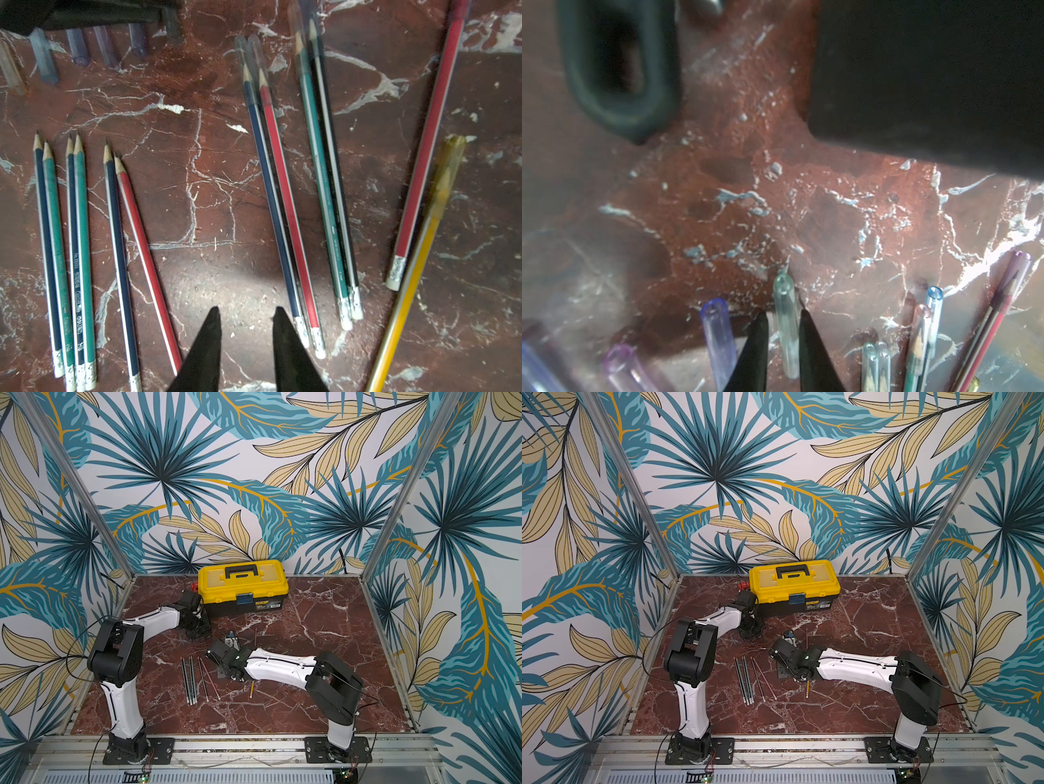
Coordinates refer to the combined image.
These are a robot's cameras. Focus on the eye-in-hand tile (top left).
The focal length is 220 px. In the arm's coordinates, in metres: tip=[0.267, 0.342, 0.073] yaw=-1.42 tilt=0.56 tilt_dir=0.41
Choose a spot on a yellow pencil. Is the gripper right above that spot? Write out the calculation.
Yellow pencil: at (412, 271)
Spot straight below the gripper: (260, 278)
Gap right in the image ≈ 0.093 m
Gap up in the image ≈ 0.010 m
Image right, in the arm's axes = (cos(yaw), sin(yaw)) = (cos(-1.42), sin(-1.42)) = (0.150, -0.989)
Image up, in the arm's axes = (-sin(yaw), cos(yaw)) = (0.989, 0.150)
Move = gap right × image right + gap up × image up = 0.093 × (0.150, -0.989) + 0.010 × (0.989, 0.150) = (0.024, -0.090) m
New position = tip + move = (0.267, 0.342) + (0.024, -0.090) = (0.291, 0.252) m
Distance to move = √(0.024² + (-0.090)²) = 0.093 m
Lined up (within 0.02 m)? 0.093 ≥ 0.02, so no
